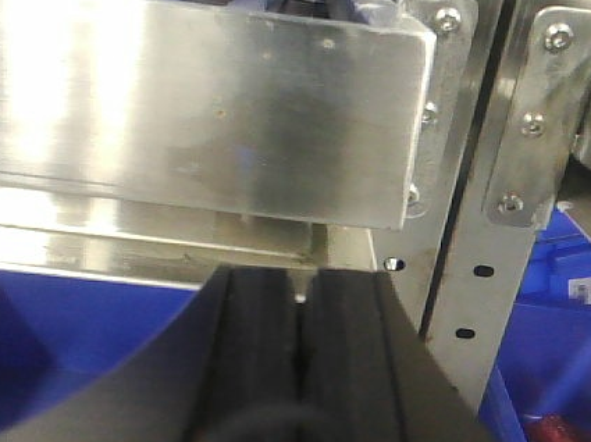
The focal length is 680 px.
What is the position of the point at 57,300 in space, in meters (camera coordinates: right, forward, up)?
(-0.294, 0.857, -0.098)

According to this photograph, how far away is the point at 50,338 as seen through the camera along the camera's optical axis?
0.879m

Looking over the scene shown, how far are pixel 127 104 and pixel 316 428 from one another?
6.57 inches

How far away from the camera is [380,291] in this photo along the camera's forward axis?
110 mm

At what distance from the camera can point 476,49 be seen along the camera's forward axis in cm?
34.2

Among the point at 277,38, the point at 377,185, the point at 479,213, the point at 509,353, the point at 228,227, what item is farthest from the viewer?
the point at 509,353

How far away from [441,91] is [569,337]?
0.659 metres

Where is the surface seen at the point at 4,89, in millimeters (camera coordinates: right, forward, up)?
(-94, 220, 43)

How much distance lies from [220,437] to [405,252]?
342mm

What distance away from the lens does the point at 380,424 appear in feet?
0.252

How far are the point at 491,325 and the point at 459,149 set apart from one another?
0.124 m

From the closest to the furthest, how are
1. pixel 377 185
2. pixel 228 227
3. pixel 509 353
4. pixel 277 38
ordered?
pixel 277 38
pixel 377 185
pixel 228 227
pixel 509 353

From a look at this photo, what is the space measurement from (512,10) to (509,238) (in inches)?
5.23

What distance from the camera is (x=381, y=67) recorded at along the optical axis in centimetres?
21.8

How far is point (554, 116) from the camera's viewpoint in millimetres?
360

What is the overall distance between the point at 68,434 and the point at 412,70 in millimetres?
176

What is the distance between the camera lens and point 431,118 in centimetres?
35.3

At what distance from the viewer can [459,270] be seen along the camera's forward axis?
1.357ft

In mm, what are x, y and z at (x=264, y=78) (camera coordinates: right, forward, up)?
(-10, 218, 46)

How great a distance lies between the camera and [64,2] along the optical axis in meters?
0.208

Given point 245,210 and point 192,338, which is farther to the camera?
point 245,210

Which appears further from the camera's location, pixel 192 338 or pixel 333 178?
pixel 333 178

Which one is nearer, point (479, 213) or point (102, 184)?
point (102, 184)
